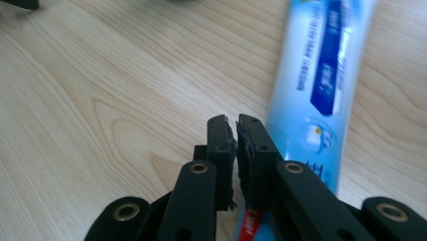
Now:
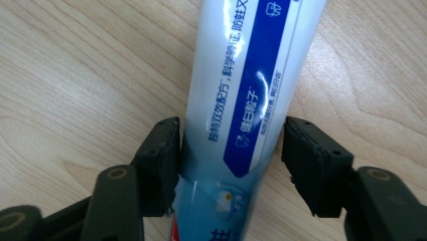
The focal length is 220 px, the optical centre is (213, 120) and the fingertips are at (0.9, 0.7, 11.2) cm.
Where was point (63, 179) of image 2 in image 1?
[145, 173]
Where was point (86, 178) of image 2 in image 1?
[167, 172]
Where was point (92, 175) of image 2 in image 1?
[173, 169]
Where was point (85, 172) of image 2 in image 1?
[168, 166]
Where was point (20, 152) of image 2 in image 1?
[120, 147]
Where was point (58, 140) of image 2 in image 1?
[155, 136]
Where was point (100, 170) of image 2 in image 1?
[182, 164]
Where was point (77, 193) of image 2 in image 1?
[153, 188]
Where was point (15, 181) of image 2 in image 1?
[102, 175]
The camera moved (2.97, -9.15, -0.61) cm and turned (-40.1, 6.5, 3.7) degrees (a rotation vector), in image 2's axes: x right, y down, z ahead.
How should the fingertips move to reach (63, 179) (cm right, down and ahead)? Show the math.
In image 1: (145, 173)
Lens distortion: small
With the camera's turn undone = (145, 173) rotated by (40.1, -6.5, -3.7) degrees = (107, 15)
Shift in y = 15 - 179 = -164 px
Pixels from centre = 15 - 120 = -105 px
Depth = (focal length * move down - pixels from centre * move ahead) / shift = (220 * (-9.15) - (-105) * (-0.61)) / (-164) = (-2013 - 64.05) / (-164) = -2077.05 / (-164) = 12.7 cm
Right of the camera = (x - centre x) * depth / focal length = (63 - 213) * 12.7 / 220 = -8.7 cm
Down from the camera = (y - centre y) * depth / focal length = (179 - 120) * 12.7 / 220 = 3.4 cm
From the fingertips = (right, down, depth) - fingertips = (-8.7, 3.4, 12.7) - (0.9, 0.7, 11.2) = (-9.6, 2.7, 1.5) cm
Between the fingers? no
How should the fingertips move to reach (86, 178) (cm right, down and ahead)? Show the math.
In image 1: (167, 172)
Lens distortion: small
With the camera's turn undone = (167, 172) rotated by (40.1, -6.5, -3.7) degrees = (132, 12)
Shift in y = 12 - 178 = -166 px
Pixels from centre = 12 - 120 = -108 px
Depth = (focal length * move down - pixels from centre * move ahead) / shift = (220 * (-9.15) - (-108) * (-0.61)) / (-166) = (-2013 - 65.88) / (-166) = -2078.88 / (-166) = 12.5 cm
Right of the camera = (x - centre x) * depth / focal length = (86 - 213) * 12.5 / 220 = -7.2 cm
Down from the camera = (y - centre y) * depth / focal length = (178 - 120) * 12.5 / 220 = 3.3 cm
From the fingertips = (right, down, depth) - fingertips = (-7.2, 3.3, 12.5) - (0.9, 0.7, 11.2) = (-8.1, 2.6, 1.3) cm
Between the fingers? no
